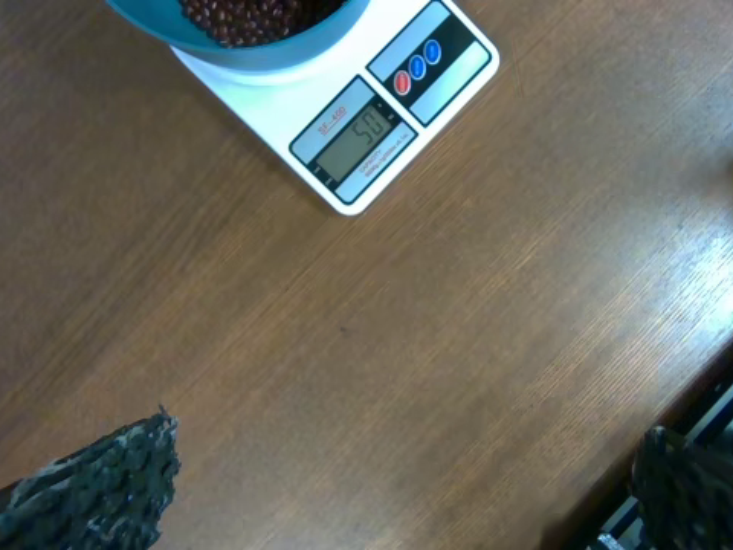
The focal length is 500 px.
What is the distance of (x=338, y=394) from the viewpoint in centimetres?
34.4

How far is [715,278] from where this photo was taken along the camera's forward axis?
1.072 ft

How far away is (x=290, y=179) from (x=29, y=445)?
255mm

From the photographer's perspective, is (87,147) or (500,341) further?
(87,147)

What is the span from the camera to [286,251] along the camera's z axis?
35.0 cm

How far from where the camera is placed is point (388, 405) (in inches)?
13.46

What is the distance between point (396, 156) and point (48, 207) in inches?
9.60

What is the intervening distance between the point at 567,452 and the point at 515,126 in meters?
0.232

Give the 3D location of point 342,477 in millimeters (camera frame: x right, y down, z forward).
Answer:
(-15, 139, 343)

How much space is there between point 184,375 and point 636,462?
31.9 centimetres

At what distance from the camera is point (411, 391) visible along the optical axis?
1.119 ft

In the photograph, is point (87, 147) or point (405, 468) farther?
point (87, 147)

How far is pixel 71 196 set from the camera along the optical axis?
14.28 inches

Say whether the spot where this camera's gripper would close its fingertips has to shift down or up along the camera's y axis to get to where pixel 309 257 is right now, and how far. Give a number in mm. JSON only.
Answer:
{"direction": "up", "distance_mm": 46}

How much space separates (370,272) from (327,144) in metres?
0.090

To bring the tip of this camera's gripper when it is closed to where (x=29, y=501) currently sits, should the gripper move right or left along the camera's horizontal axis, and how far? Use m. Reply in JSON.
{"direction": "left", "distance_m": 0.051}

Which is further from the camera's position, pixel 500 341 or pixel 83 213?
pixel 83 213

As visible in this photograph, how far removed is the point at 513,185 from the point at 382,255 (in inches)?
4.10

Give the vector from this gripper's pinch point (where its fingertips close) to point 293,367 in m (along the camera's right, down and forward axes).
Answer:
(-0.057, 0.029, 0.252)

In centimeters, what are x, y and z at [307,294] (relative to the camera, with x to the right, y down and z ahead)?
(-3.9, 1.3, 34.8)

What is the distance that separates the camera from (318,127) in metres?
0.328

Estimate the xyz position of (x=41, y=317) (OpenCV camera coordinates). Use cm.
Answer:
(-22.2, 2.9, 36.2)

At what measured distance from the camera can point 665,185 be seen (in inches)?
13.02

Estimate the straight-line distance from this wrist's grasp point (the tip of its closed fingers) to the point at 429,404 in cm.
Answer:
25.4

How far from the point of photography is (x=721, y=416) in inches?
12.15
